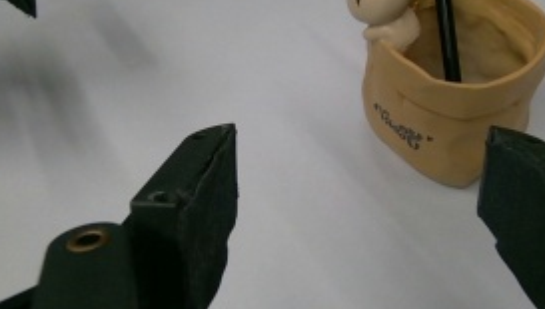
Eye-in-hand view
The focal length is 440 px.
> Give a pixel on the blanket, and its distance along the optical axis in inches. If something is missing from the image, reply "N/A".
N/A
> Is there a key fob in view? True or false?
False
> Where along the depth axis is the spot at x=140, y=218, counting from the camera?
Maybe 2.8 inches.
